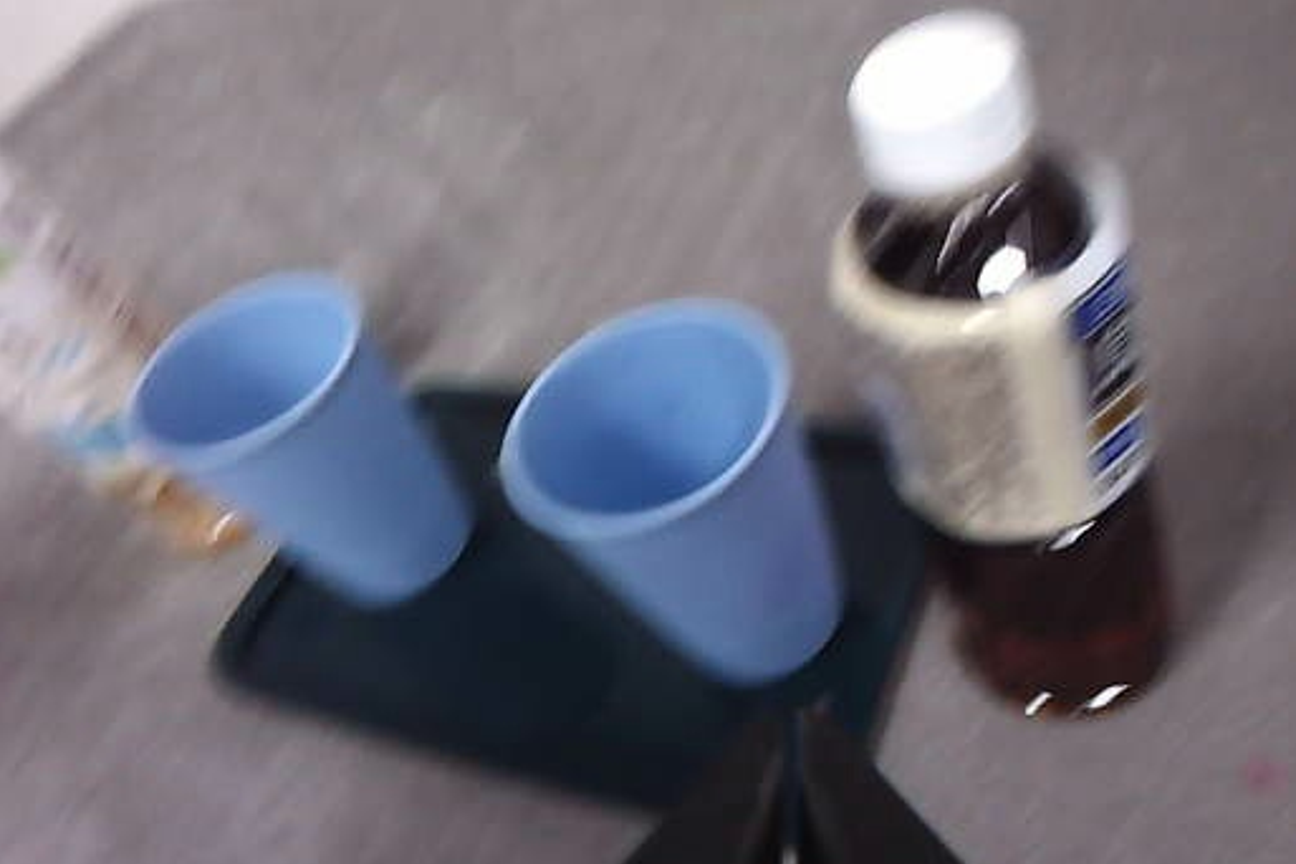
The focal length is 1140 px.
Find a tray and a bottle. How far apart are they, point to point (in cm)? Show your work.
Tray: at (514, 670), depth ≈ 40.7 cm
Bottle: at (978, 266), depth ≈ 21.3 cm
Gap in the image plane ≈ 17.2 cm
Depth gap = 40.7 - 21.3 = 19.4 cm
Distance = √(gap in the image plane² + depth gap²) = √(17.2² + 19.4²) = 25.9 cm
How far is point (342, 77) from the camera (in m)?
0.750
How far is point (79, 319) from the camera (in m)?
0.417
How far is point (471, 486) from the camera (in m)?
0.472
